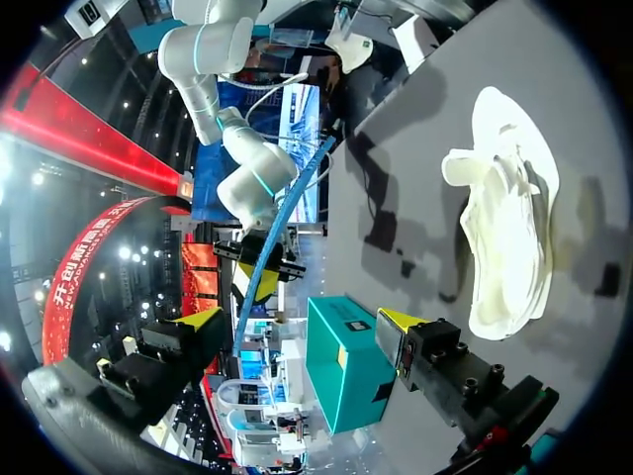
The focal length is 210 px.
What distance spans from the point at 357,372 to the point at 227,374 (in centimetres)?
733.0

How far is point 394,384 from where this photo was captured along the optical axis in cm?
38.7

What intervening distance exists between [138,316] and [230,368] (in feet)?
11.191

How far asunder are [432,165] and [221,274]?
6437 millimetres

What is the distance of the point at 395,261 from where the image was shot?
462 mm

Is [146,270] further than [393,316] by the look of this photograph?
Yes

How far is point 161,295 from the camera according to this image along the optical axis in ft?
16.902

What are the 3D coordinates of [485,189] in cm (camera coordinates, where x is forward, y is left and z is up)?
(15.6, -18.1, 4.9)

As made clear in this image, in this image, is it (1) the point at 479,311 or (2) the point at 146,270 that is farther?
(2) the point at 146,270

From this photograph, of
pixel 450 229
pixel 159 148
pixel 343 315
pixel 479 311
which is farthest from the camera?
pixel 159 148

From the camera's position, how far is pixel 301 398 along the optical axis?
4278 millimetres

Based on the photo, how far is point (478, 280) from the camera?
160mm

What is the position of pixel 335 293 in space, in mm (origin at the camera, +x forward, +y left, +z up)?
(852, -108, -236)

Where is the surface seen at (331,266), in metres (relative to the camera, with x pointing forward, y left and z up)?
(0.917, -0.096, -0.131)

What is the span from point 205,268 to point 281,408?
15.299 ft

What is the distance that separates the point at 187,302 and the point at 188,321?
7.060 m

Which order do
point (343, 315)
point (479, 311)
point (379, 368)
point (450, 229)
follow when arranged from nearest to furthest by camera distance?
point (479, 311), point (450, 229), point (379, 368), point (343, 315)

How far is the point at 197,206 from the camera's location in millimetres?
2159

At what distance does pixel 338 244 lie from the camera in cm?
84.1

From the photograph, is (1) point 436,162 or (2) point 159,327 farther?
(1) point 436,162

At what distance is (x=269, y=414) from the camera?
4.099 meters

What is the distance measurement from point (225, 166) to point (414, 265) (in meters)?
2.379

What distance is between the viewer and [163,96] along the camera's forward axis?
3.881 metres
